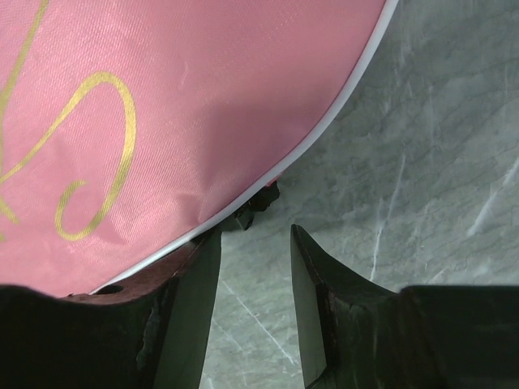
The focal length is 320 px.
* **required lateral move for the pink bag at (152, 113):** left
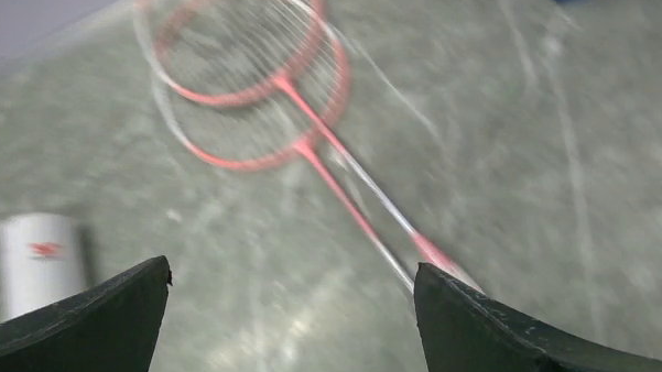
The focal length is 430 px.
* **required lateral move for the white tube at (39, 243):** left
